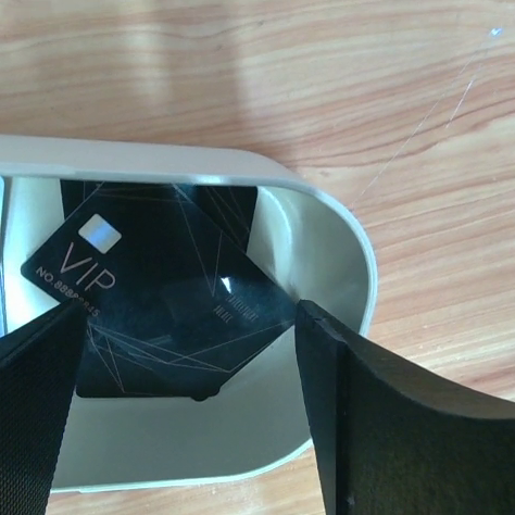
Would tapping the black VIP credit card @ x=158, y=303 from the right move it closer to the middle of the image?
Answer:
no
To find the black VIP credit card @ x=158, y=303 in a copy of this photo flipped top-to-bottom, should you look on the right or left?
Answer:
left
